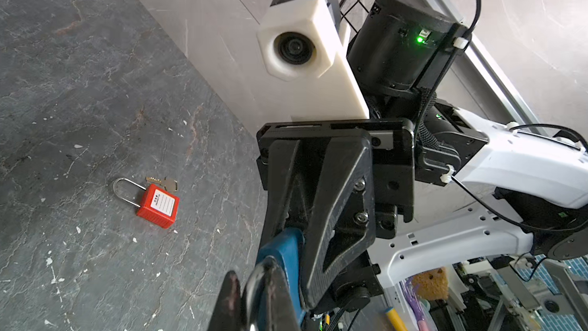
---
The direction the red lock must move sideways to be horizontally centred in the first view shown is right.
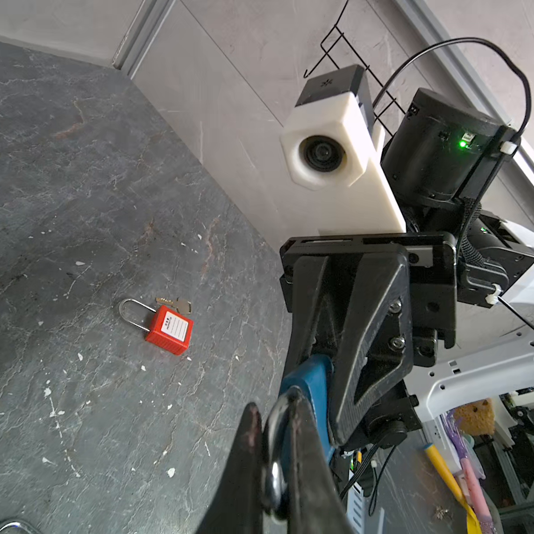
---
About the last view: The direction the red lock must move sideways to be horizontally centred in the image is right.
